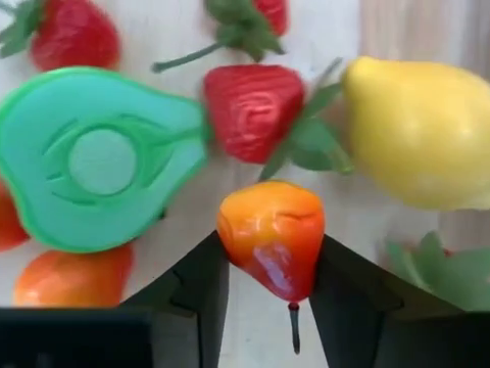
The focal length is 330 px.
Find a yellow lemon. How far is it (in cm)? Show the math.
Location: (434, 134)
Edges: (423, 207), (434, 63)
Size in pixels = √((434 - 423)² + (207 - 63)²) = 144 px
Actual size ≈ 4.4 cm
Depth = focal length × actual size / size in pixels = 330 × 4.4 / 144 = 10.1 cm
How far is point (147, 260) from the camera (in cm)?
11.8
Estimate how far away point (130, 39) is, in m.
0.111
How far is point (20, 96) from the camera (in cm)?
7.9
